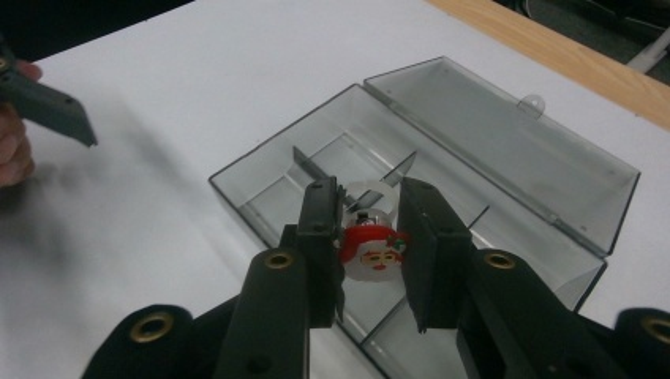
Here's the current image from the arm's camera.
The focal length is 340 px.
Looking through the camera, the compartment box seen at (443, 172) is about 22.9 centimeters away.
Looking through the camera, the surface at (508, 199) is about 20.0 centimeters away.
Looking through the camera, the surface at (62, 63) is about 30.9 centimeters away.
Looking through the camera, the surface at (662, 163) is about 26.6 centimeters away.
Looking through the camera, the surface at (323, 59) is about 32.2 centimeters away.
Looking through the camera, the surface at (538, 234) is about 20.9 centimeters away.
